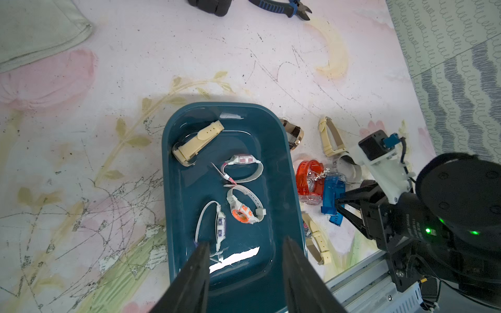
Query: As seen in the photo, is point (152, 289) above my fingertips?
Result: No.
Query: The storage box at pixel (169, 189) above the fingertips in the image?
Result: Yes.
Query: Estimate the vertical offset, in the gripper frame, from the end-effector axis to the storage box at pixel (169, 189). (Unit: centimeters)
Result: It's 2.7 centimeters down in the gripper's frame.
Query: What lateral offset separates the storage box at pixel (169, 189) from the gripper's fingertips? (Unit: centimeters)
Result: Probably 8.1 centimeters left.
